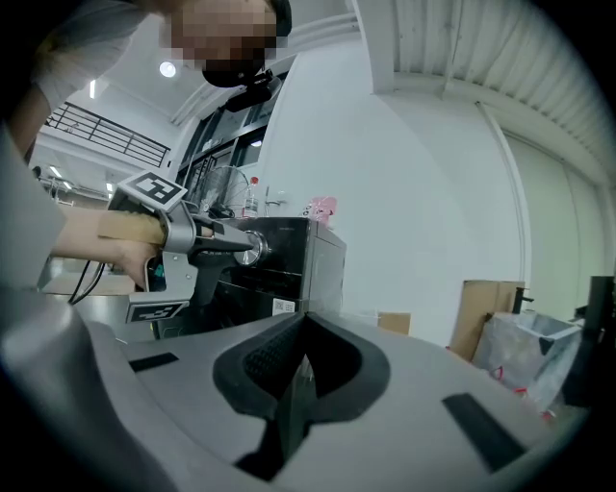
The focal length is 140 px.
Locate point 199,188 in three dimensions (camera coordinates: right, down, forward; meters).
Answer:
(-1.936, -0.977, 2.178)

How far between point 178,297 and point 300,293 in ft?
0.55

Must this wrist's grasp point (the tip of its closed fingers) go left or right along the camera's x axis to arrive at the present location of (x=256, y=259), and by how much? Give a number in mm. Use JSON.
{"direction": "left", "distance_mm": 79}

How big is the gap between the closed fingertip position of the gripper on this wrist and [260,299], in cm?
16.7

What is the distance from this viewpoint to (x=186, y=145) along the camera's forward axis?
290.3cm

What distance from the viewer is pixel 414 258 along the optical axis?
30.73 inches

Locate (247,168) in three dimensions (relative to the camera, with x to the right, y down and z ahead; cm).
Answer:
(-85.5, -106.9, 187.0)

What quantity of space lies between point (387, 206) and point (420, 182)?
11.73 inches

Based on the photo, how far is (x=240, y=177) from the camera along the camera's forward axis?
6.312 feet

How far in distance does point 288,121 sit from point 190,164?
2838mm

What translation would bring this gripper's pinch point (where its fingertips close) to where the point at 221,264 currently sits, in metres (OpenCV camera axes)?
(-0.126, -0.019, 0.100)

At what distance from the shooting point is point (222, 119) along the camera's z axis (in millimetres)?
2705

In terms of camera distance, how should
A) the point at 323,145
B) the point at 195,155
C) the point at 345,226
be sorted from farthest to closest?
the point at 195,155, the point at 323,145, the point at 345,226

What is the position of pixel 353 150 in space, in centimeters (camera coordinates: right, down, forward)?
(35.3, -71.2, 97.9)

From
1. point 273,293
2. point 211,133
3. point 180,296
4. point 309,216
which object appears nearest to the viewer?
point 180,296

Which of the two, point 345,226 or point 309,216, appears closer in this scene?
point 309,216

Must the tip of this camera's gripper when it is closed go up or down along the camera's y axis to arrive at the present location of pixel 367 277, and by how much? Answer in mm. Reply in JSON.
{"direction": "down", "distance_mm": 166}

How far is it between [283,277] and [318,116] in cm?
155.2

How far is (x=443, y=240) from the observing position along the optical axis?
717mm

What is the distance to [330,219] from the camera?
17.80 inches

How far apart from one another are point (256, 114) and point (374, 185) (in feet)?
9.10

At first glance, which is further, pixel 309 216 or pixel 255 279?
pixel 309 216

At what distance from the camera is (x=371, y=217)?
90.2cm

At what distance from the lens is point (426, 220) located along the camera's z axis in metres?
0.77

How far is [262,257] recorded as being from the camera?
24.5 centimetres

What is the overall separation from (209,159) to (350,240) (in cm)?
296.9

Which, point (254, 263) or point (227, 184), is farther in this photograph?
point (227, 184)
